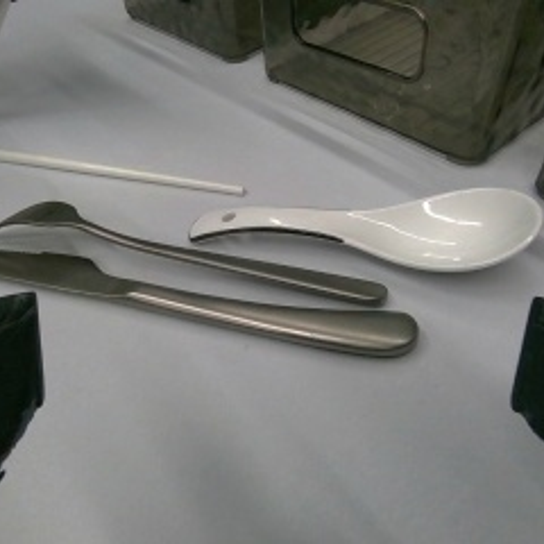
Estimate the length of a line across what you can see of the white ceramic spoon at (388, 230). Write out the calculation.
True size ≈ 12.9 cm
Edges: (191, 230), (538, 230)
Apparent size = 538 − 191 = 347 px
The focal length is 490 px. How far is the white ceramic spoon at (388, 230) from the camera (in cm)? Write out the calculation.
Distance = focal length × true size / apparent size = 490 × 12.9 / 347 = 18.2 cm
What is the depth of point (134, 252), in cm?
22.1
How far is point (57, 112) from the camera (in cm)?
32.2
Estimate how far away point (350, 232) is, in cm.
19.2
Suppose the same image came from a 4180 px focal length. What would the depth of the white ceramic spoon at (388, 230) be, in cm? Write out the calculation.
Distance = focal length × true size / apparent size = 4180 × 12.9 / 347 = 155.4 cm
